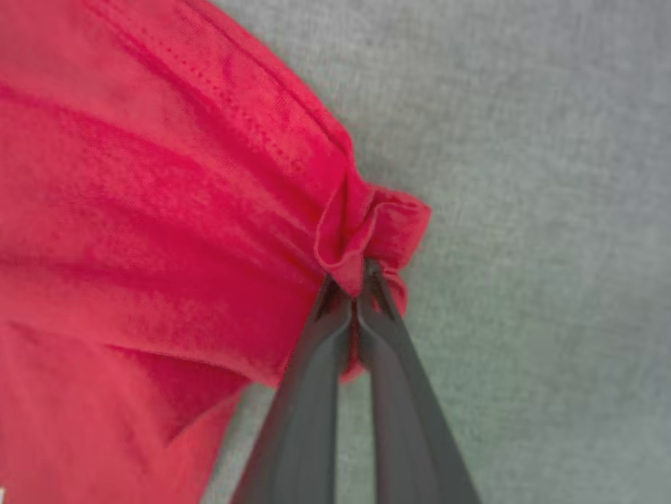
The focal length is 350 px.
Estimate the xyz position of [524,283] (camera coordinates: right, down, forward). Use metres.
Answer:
(0.061, 0.010, 0.106)

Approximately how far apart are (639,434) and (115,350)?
191 millimetres

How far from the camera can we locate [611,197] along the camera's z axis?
0.102 metres

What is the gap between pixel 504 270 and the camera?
0.105 metres

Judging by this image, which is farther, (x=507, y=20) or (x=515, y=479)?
(x=515, y=479)

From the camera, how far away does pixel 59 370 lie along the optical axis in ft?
0.364

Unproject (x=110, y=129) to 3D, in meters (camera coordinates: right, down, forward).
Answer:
(-0.064, -0.035, 0.097)

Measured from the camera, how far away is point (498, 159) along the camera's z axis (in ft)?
0.326

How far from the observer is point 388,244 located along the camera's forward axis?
99 millimetres

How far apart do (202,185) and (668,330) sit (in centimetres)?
16.5

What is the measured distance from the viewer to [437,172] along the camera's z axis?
0.326 feet

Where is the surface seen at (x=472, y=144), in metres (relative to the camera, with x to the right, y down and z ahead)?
(0.041, -0.032, 0.098)

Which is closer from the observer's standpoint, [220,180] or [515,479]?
[220,180]

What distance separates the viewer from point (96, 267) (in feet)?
0.333

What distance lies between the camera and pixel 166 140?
9.7 cm

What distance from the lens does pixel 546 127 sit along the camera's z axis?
0.098 m

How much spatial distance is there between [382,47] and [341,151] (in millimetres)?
31

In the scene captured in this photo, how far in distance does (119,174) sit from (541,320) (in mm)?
139

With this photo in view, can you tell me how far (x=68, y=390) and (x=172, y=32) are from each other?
4.59 inches

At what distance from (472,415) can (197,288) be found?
3.96 inches
